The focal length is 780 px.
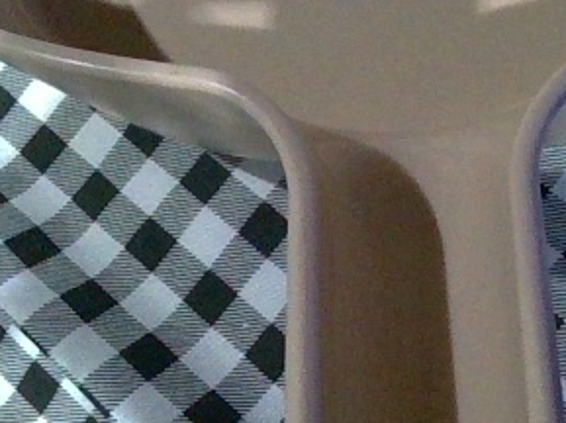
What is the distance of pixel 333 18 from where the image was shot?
0.166m

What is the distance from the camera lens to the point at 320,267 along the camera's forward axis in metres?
0.087

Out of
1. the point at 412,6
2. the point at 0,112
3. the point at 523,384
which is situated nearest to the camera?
the point at 523,384

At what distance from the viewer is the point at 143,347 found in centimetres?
18.0

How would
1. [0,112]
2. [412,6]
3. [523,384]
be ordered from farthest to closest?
[0,112], [412,6], [523,384]

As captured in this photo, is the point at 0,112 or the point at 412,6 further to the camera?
the point at 0,112

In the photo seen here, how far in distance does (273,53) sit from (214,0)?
19 millimetres

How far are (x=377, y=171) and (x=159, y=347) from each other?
9.2 cm

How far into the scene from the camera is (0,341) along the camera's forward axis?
0.198m

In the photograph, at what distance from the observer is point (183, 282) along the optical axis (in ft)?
0.610

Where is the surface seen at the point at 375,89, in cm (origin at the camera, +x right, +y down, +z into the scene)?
(1.9, -2.4, 15.9)

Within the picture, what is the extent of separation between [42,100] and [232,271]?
0.232ft

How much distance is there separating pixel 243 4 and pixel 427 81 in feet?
0.142

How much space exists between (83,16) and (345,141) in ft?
0.287

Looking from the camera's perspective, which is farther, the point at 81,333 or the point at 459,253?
the point at 81,333

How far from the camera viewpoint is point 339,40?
0.164 metres

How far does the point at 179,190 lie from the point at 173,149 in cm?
1.1

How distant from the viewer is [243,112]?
0.099m

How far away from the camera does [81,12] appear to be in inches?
6.90

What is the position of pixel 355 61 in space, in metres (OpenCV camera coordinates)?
(0.015, -0.030, 0.162)

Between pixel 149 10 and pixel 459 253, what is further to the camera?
pixel 149 10

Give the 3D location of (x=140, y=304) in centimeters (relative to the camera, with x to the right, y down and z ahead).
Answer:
(-3.4, 2.2, 18.7)

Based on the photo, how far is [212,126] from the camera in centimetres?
11.0
